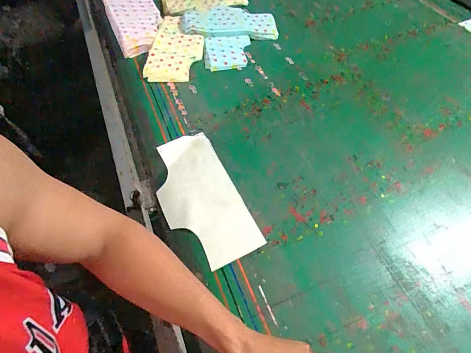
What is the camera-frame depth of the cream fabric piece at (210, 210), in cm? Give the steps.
Edges: (163, 144), (231, 263)
Real size across the view ≈ 28.6 cm
Size in pixels = √((231 − 163)² + (263 − 144)²) = 137 px
Focal length ≈ 290 px
Depth = focal length × real size / size in pixels = 290 × 28.6 / 137 = 60.5 cm
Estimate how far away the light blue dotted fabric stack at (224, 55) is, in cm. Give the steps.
Edges: (204, 43), (250, 43)
Real size across the view ≈ 14.1 cm
Size in pixels = 250 − 204 = 46 px
Depth = focal length × real size / size in pixels = 290 × 14.1 / 46 = 88.9 cm
